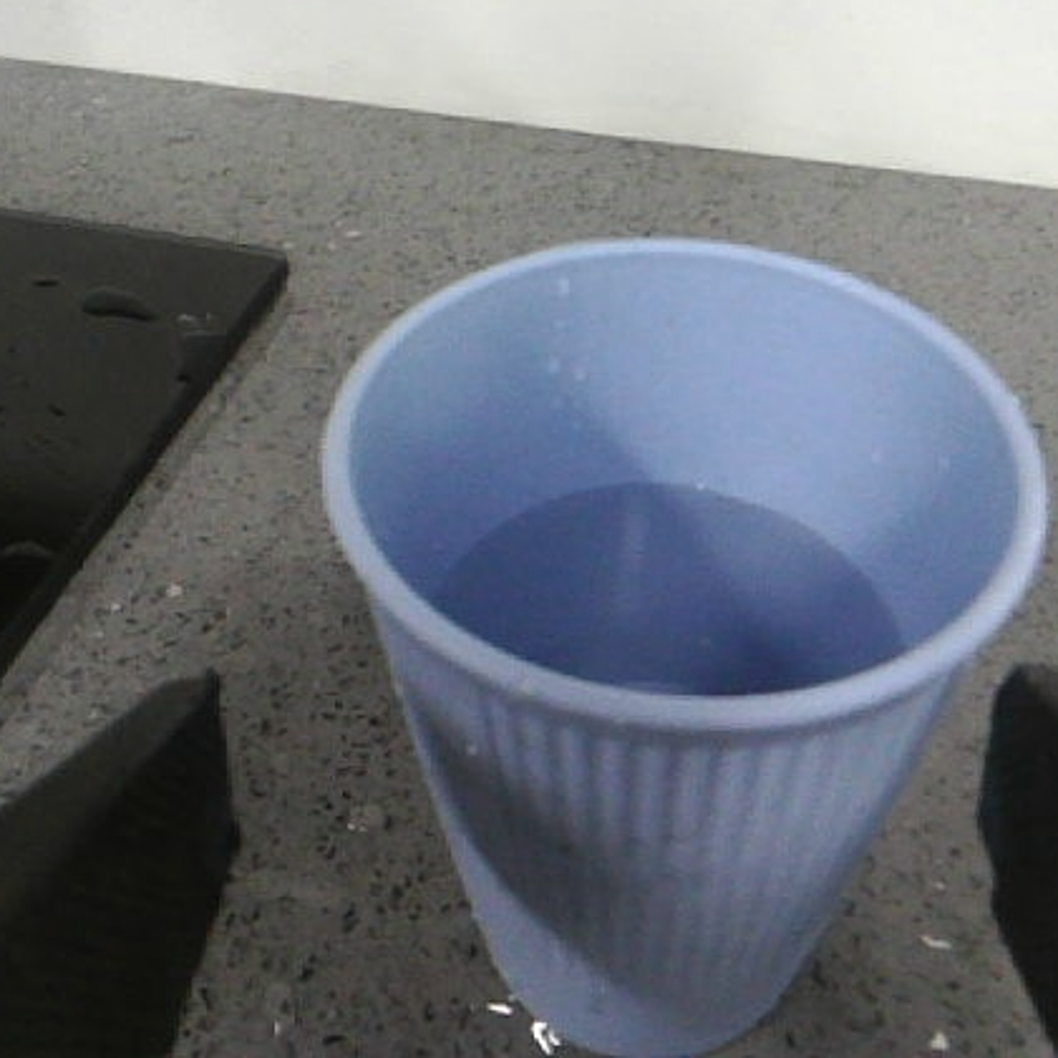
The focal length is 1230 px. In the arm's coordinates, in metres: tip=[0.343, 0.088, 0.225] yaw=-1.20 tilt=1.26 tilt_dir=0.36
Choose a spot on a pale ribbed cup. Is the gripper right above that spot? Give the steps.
Pale ribbed cup: at (656, 845)
Spot straight below the gripper: (626, 762)
Error right in the image ≈ 0.003 m
Error up in the image ≈ 0.006 m (as if seen from straight overhead; perspective puts the point's pixel below the landing spot)
Image right, in the arm's axes = (cos(yaw), sin(yaw)) = (cos(-1.20), sin(-1.20)) = (0.362, -0.932)
Image up, in the arm's axes = (-sin(yaw), cos(yaw)) = (0.932, 0.362)
Move = error right × image right + error up × image up = 0.003 × (0.362, -0.932) + 0.006 × (0.932, 0.362) = (0.007, -0.001) m
Target = tip + move = (0.343, 0.088) + (0.007, -0.001) = (0.350, 0.087) m
Distance to move = √(0.007² + (-0.001)²) = 0.007 m
Lined up (within 0.02 m)? 0.007 < 0.02, so yes
